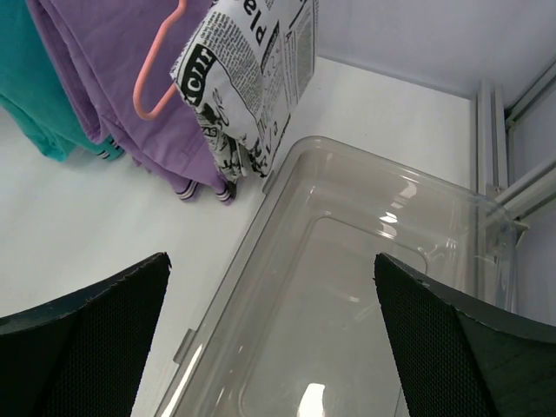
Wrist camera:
Question: What's the distance from my viewpoint to pixel x=466, y=350, in inches? Digits only.
Answer: 3.1

Question: What's the distance from my viewpoint to pixel x=505, y=70, in inches? Digits only.
Answer: 24.5

Question: What's the distance from my viewpoint to pixel x=263, y=34, in inches? Digits only.
Answer: 11.9

Question: What's the distance from my viewpoint to pixel x=48, y=154, in inches? Digits only.
Answer: 19.3

Question: What's the distance from my viewpoint to pixel x=316, y=334, in inches? Digits only.
Answer: 17.3

Question: What's the distance from my viewpoint to pixel x=62, y=387, in inches? Digits only.
Answer: 3.0

